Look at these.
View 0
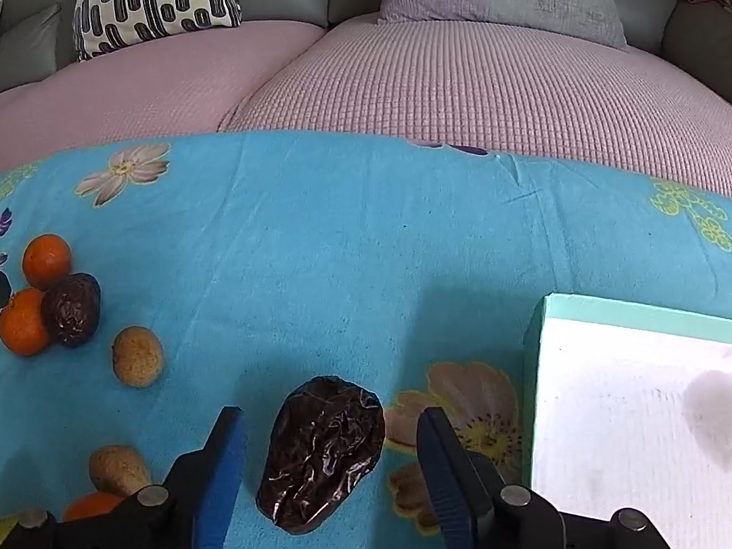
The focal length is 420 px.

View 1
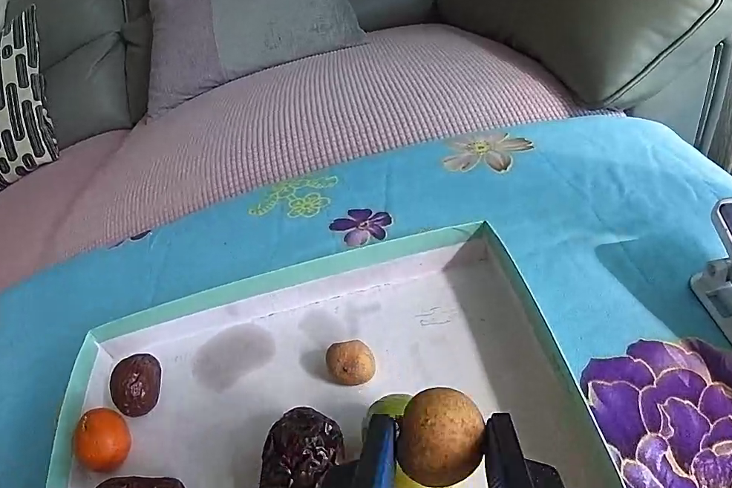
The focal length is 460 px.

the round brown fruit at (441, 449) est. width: 2.1 cm
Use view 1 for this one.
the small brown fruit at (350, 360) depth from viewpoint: 22.7 cm
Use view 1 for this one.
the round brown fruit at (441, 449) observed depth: 10.9 cm
